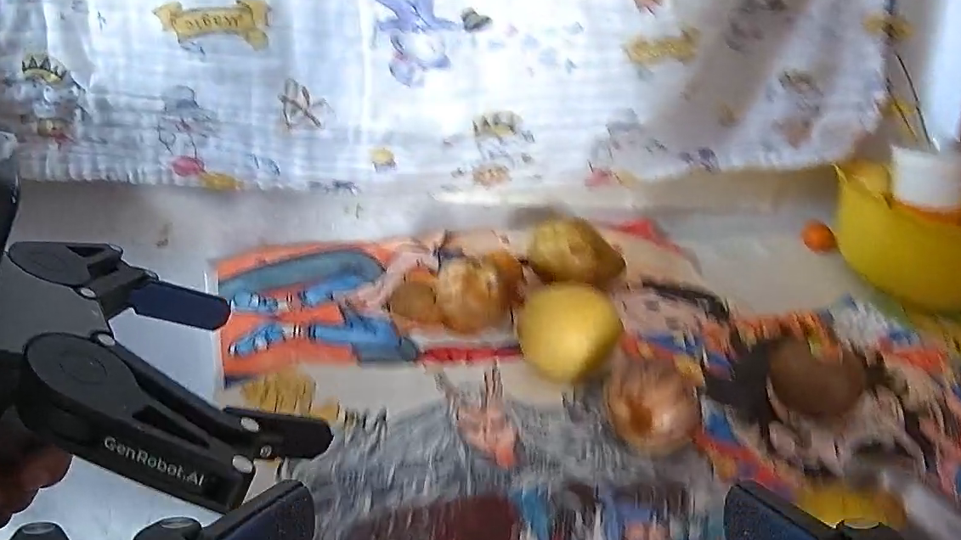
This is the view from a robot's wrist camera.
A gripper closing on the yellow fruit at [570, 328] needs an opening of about 58 mm.
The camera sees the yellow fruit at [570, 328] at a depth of 364 mm.
